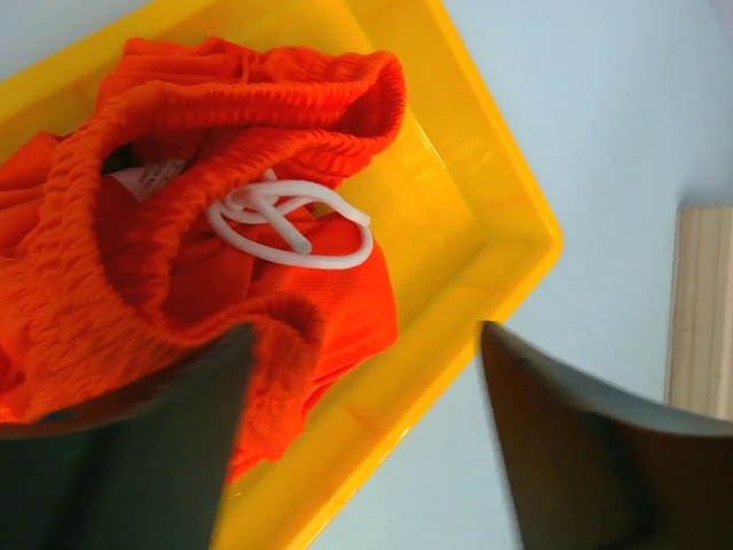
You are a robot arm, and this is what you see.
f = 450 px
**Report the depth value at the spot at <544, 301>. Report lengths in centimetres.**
Roughly 38.5 cm.

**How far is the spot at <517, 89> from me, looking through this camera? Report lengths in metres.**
About 0.354 m.

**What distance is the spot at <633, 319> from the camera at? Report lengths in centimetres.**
About 45.0 cm from the camera.

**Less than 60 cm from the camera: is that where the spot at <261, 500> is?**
Yes.

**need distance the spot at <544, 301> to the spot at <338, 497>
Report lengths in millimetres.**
Somewhere around 244 mm.

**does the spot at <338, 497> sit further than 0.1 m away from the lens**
Yes.

